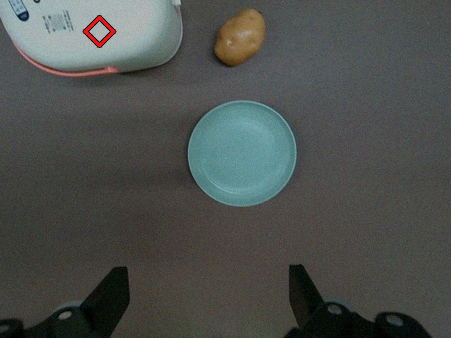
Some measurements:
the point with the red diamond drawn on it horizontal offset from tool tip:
left: 13.5 centimeters
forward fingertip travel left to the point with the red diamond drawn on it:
16.7 centimeters
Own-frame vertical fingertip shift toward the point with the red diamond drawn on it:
up
